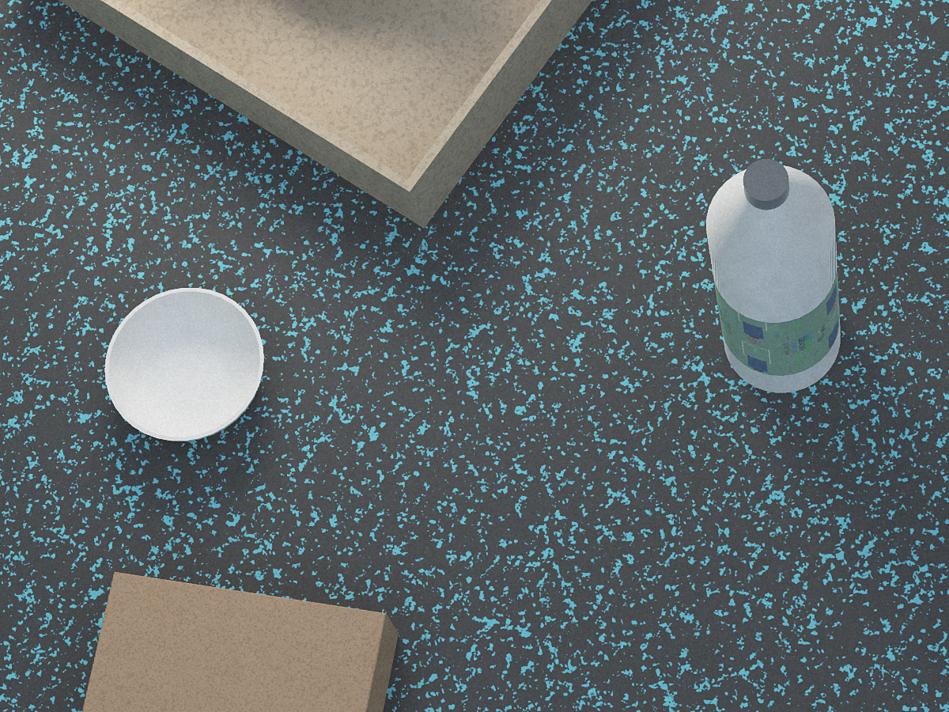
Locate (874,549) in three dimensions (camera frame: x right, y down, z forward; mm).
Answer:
(294, 142, 2225)

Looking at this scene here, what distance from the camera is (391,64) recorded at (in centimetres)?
240.3

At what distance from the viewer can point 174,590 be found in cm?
222.1

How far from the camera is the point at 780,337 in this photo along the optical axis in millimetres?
2158

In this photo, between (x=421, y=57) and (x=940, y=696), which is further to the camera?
(x=421, y=57)

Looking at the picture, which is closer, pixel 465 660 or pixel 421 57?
pixel 465 660

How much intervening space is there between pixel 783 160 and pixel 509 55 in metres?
0.227

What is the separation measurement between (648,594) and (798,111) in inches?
15.79

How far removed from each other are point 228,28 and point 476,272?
29.7 cm

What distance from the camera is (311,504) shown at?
7.525 ft

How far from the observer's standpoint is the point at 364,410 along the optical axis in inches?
91.06

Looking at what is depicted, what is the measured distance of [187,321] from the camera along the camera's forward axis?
2345mm

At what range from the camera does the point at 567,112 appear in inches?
93.42

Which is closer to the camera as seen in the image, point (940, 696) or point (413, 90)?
point (940, 696)

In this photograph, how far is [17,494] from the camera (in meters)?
2.327

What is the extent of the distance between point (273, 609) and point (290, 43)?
0.484 meters

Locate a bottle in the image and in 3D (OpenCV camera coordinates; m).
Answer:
(776, 276), at (0.204, -0.054, 2.052)

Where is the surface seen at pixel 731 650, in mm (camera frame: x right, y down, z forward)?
(188, 215, 2214)
